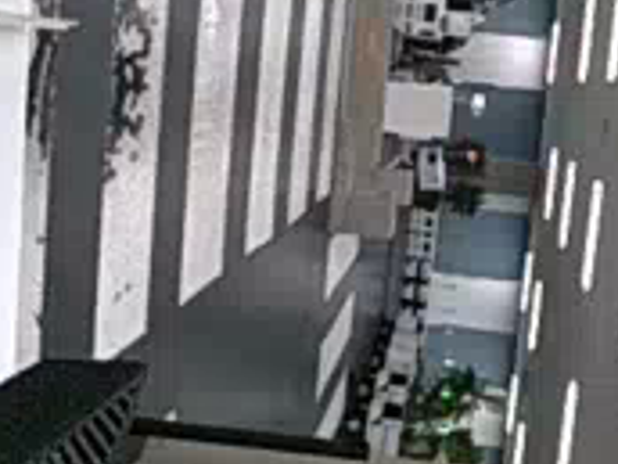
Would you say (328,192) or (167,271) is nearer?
(167,271)

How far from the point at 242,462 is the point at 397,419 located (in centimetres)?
668.1

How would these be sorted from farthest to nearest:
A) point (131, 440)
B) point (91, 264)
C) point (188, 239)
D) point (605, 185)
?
1. point (605, 185)
2. point (188, 239)
3. point (131, 440)
4. point (91, 264)

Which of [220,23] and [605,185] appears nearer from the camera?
[220,23]

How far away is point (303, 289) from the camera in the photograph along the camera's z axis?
6018mm

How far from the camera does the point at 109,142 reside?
2564 millimetres

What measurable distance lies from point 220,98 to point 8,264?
2924mm

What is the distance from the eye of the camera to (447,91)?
881.5 cm

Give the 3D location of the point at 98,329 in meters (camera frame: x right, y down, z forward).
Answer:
(-0.665, 0.307, 2.697)

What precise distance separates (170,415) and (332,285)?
4.048 meters

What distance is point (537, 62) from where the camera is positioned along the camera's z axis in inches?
528.51

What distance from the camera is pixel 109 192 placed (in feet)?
8.589

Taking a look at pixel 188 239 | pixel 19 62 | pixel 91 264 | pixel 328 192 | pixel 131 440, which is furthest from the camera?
pixel 328 192

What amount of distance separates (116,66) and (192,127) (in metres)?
0.722

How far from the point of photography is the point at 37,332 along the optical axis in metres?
2.317

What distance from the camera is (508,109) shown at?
44.986ft

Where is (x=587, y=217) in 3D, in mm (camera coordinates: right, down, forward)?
(3251, -156, 8764)

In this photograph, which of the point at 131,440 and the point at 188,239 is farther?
the point at 188,239

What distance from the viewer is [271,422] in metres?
5.512

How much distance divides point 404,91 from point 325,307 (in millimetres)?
2888

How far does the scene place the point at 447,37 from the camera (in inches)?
390.78

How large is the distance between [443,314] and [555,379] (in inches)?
193.86

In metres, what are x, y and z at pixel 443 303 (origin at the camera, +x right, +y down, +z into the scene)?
(2.561, 1.343, 14.622)
